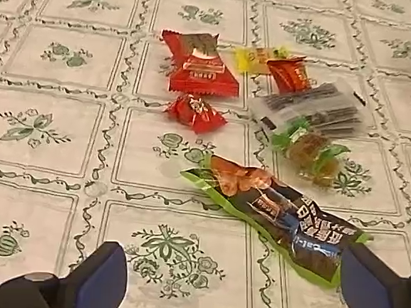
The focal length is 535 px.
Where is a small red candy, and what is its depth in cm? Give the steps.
Pixel: (196, 113)
Opposite edges: (175, 99), (215, 130)
Size in the image = sqrt((215 - 175)^2 + (130 - 99)^2) = 51 px
Real size ≈ 3.4 cm
Distance from the camera = focal length * real size / size in the image = 535 * 3.4 / 51 = 35.7 cm
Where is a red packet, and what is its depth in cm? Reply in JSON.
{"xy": [200, 67], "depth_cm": 37.8}
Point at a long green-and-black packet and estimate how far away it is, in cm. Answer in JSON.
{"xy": [278, 214], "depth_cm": 29.4}
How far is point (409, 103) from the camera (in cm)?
43.2
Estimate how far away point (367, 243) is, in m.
0.311
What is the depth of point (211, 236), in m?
0.295
